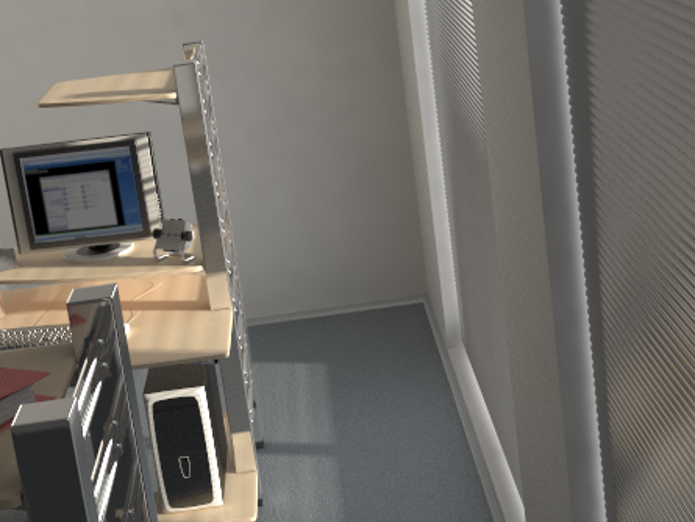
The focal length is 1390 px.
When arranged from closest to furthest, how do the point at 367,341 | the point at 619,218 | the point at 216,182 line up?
the point at 619,218 < the point at 216,182 < the point at 367,341

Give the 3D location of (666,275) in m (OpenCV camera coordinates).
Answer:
(0.49, 0.02, 2.13)

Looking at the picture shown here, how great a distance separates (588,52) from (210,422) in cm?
240

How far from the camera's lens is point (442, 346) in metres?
6.00

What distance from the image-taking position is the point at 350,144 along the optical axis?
6.42 meters

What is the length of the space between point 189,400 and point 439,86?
162cm

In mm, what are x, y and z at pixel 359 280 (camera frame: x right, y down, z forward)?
(61, 91, 6620)

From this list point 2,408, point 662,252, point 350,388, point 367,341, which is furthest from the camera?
point 367,341

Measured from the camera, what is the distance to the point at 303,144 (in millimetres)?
6412

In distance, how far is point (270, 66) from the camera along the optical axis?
629 centimetres

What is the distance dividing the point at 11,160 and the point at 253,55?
179cm

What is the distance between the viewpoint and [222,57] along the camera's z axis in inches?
247

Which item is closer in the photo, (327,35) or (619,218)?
(619,218)

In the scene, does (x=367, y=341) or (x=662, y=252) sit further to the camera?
(x=367, y=341)

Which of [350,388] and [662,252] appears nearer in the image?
[662,252]

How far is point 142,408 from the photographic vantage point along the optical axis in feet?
19.2

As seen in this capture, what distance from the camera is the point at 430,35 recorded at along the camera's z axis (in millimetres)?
5383

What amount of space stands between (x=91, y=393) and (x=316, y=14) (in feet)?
14.3

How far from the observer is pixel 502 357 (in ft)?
14.6

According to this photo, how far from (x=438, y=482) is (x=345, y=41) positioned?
228 cm

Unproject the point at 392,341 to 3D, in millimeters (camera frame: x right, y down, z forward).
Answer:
(203, 355, 6206)

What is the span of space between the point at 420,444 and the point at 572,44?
9.17 ft

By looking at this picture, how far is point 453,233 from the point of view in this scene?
219 inches
